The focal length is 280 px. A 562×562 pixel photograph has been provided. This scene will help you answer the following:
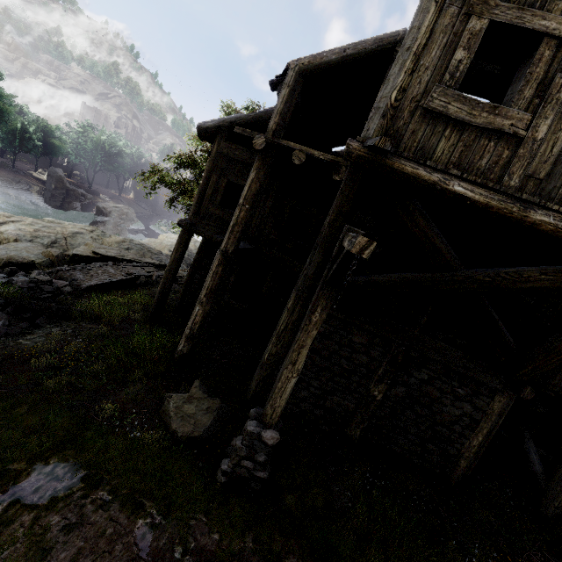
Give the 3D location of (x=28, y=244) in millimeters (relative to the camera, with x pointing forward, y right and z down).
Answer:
(16312, -14656, -2116)

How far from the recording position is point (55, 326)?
8852 millimetres

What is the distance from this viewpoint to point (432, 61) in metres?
3.86

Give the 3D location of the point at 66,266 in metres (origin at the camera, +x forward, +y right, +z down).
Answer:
(13.66, -10.43, -0.70)

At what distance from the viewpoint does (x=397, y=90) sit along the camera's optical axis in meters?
3.92

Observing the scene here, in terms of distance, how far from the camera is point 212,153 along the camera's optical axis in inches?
368

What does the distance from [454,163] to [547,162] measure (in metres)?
1.10

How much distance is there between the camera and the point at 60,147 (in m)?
45.5

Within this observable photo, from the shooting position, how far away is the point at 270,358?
22.9 ft

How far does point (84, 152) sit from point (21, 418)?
200 feet

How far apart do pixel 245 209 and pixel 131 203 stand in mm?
67126

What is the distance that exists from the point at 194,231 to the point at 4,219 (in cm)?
1682

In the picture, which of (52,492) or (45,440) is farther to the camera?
(45,440)

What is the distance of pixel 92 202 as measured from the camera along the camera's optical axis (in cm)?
5006

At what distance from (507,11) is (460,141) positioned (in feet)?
5.25

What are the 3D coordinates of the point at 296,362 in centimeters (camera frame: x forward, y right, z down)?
(452, 25, 131)

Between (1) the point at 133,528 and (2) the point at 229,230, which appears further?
(2) the point at 229,230

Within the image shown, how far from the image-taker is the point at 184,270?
25047 millimetres

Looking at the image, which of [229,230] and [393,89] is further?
[229,230]

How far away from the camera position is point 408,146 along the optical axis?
4.02 m

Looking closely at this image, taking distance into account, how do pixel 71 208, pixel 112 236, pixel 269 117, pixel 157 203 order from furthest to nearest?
1. pixel 157 203
2. pixel 71 208
3. pixel 112 236
4. pixel 269 117

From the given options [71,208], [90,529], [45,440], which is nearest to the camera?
[90,529]

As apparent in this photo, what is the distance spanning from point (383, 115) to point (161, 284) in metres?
8.93
